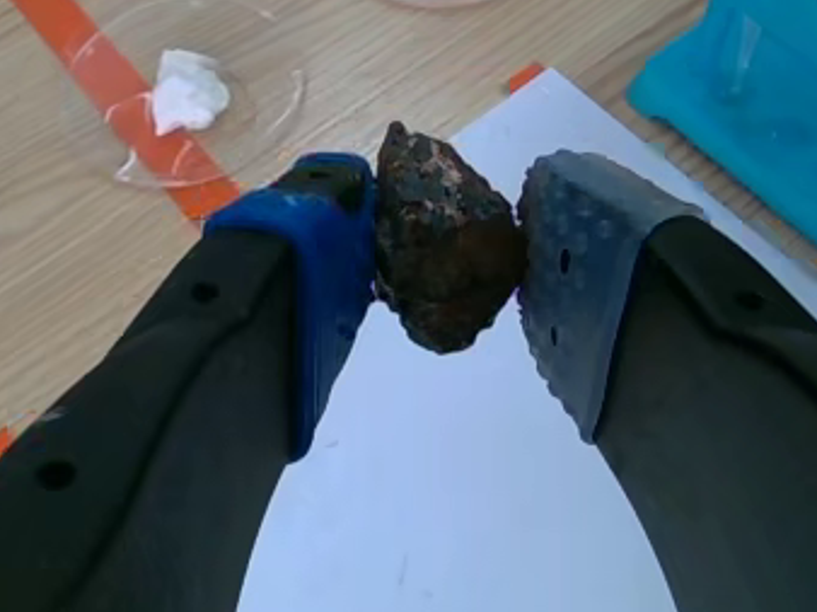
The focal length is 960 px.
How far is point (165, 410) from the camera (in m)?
0.083
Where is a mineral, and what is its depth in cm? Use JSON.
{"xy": [443, 235], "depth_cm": 12.8}
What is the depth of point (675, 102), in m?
0.316
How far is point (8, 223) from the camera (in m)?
0.323
